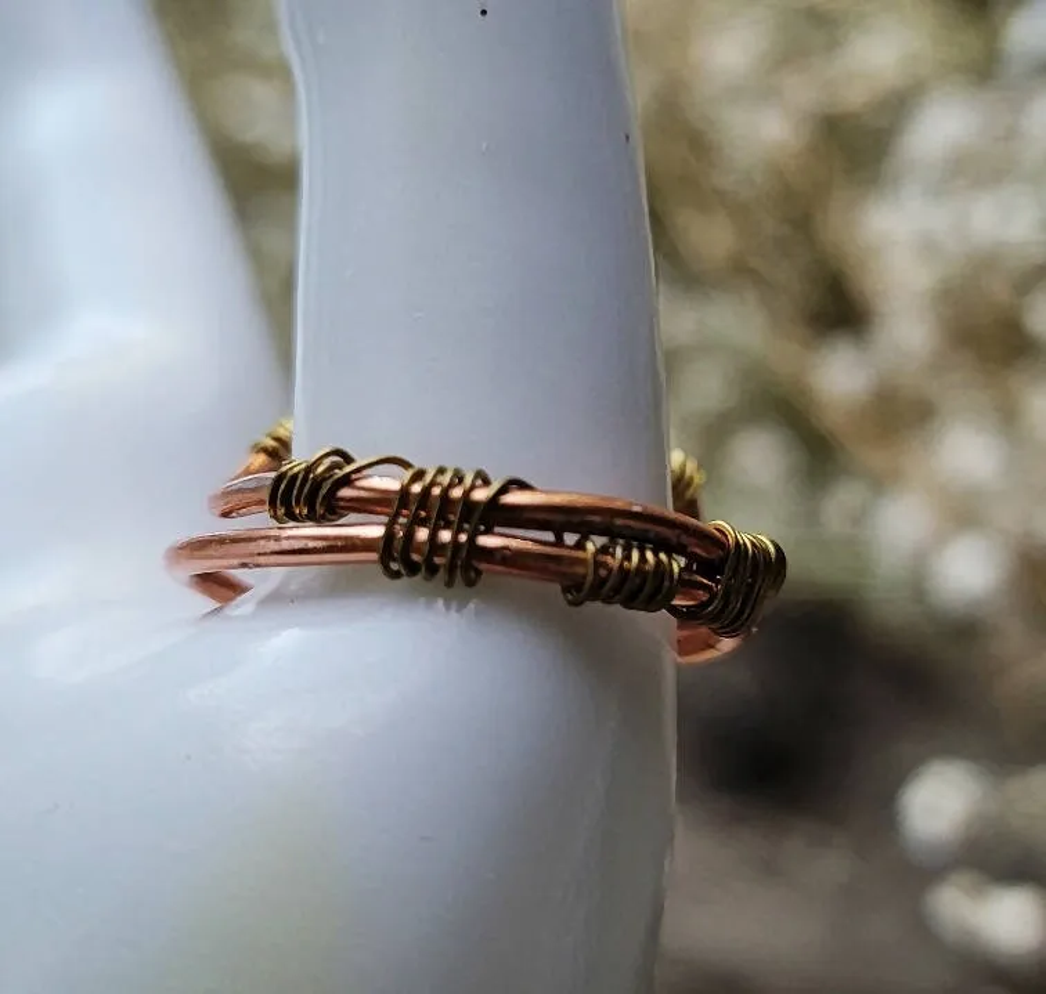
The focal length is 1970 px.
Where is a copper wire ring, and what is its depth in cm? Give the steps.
Pixel: (487, 538)
Opposite edges: (213, 505), (782, 571)
Span in the image = √((782 − 213)² + (571 − 505)²) = 573 px
Physical span ≈ 2.0 cm
Distance from the camera = focal length × physical span / span in the image = 1970 × 2.0 / 573 = 6.9 cm
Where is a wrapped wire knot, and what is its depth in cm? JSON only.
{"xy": [317, 485], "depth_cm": 6.9}
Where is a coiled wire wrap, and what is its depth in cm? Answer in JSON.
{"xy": [437, 519], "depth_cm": 6.8}
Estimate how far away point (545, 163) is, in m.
0.07
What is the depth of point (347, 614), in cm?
6.9
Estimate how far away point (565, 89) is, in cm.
7.2
